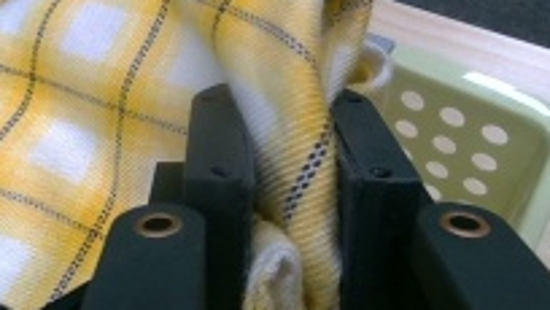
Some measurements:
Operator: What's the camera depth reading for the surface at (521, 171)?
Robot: 21.1 centimeters
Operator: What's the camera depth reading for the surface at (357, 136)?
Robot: 8.7 centimeters
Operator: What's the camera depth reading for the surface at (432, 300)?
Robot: 6.8 centimeters
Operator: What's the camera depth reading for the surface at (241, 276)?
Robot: 7.5 centimeters
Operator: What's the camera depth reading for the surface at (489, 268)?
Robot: 6.6 centimeters
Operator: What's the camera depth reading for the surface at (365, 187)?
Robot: 7.6 centimeters
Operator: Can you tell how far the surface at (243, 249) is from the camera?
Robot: 7.5 centimeters
